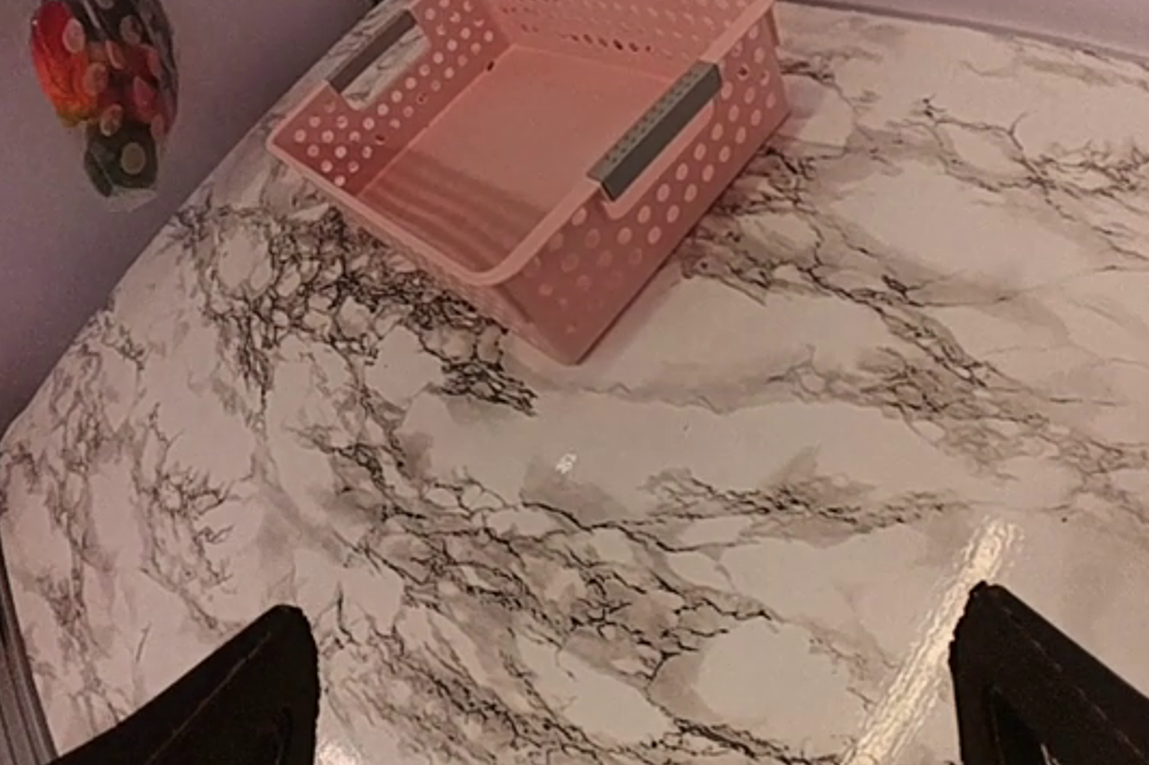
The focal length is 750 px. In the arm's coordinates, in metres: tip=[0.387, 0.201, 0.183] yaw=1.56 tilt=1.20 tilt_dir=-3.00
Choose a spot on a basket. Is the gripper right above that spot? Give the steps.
Basket: pixel (577, 111)
Spot straight below the gripper: (806, 740)
Gap right in the image ≈ -0.094 m
Gap up in the image ≈ 0.378 m
Image right, in the arm's axes = (cos(yaw), sin(yaw)) = (cos(1.56), sin(1.56)) = (0.011, 1.000)
Image up, in the arm's axes = (-sin(yaw), cos(yaw)) = (-1.000, 0.011)
Move = gap right × image right + gap up × image up = -0.094 × (0.011, 1.000) + 0.378 × (-1.000, 0.011) = (-0.379, -0.090) m
Target = tip + move = (0.387, 0.201) + (-0.379, -0.090) = (0.008, 0.111) m
Distance to move = √((-0.379)² + (-0.090)²) = 0.390 m
Lined up (within 0.02 m)? 0.390 ≥ 0.02, so no
